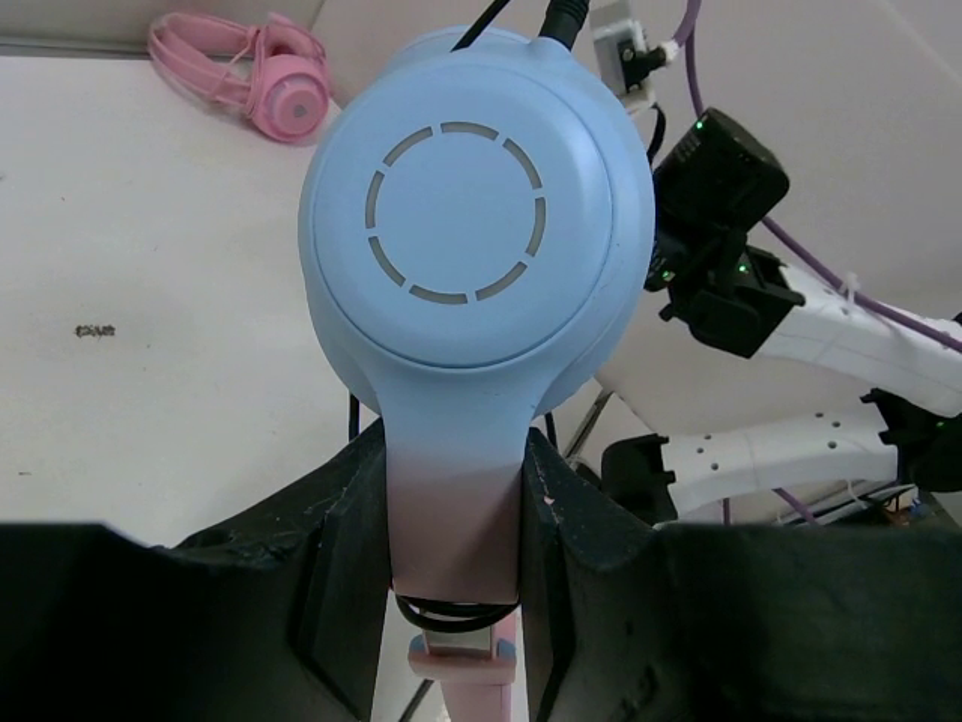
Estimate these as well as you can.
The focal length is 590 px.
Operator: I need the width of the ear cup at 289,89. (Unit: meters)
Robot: Probably around 0.092 m.
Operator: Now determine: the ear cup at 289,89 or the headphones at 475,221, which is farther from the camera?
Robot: That would be the ear cup.
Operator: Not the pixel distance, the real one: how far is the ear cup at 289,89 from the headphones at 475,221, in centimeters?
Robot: ~71.0 cm
